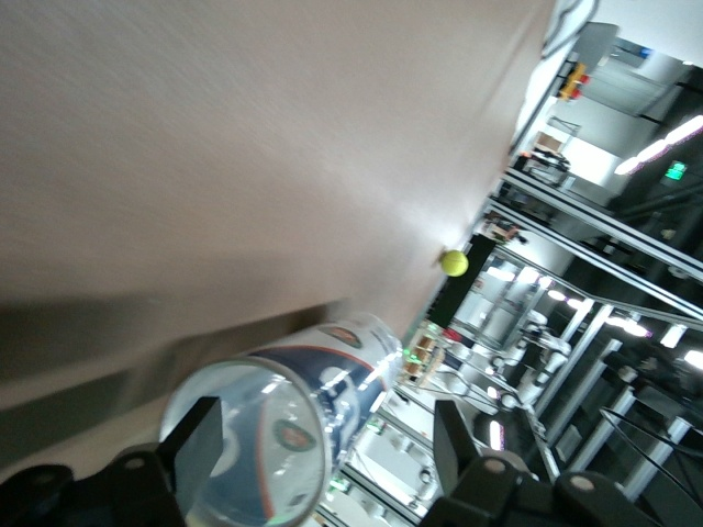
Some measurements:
How far in front of the end effector tip, along its axis, is the can? A rough figure will do. Don't use digits. -> two centimetres
Is the can on the gripper's right or left side? -> left
